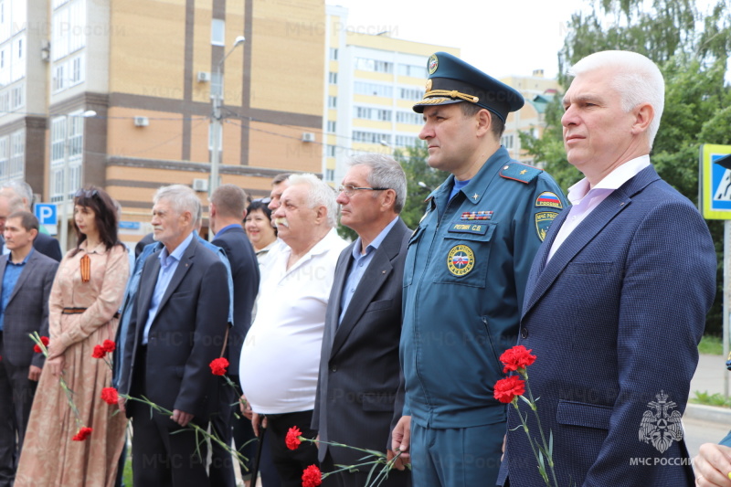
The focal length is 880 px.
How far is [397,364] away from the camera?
4.12 metres

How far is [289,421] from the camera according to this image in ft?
15.7

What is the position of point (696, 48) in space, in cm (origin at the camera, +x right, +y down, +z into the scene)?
(1120, -658, 2966)

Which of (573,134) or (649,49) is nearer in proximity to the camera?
(573,134)

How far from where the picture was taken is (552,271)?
2621mm

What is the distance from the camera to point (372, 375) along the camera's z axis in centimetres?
410

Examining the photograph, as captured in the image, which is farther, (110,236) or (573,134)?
(110,236)

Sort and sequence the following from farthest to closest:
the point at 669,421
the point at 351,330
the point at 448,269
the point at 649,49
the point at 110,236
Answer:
the point at 649,49 → the point at 110,236 → the point at 351,330 → the point at 448,269 → the point at 669,421

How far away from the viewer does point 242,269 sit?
22.6 feet

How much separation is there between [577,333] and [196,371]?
3.42 meters

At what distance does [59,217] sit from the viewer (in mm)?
49125

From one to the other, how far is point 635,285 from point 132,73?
152 feet

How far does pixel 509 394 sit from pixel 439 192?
145 cm

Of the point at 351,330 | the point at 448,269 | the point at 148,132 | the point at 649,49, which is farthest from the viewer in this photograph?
the point at 148,132

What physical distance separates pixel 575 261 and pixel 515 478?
69cm

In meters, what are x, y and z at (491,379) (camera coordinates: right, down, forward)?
(0.47, 0.51, 3.28)

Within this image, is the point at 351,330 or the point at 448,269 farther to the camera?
the point at 351,330

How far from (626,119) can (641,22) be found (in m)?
30.1

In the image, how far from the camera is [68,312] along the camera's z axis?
6520mm

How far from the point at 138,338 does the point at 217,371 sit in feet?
2.99

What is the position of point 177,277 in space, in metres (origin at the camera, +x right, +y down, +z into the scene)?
(-1.22, 0.22, 5.68)

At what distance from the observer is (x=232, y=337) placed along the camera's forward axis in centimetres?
639

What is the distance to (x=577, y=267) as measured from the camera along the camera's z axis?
2557mm
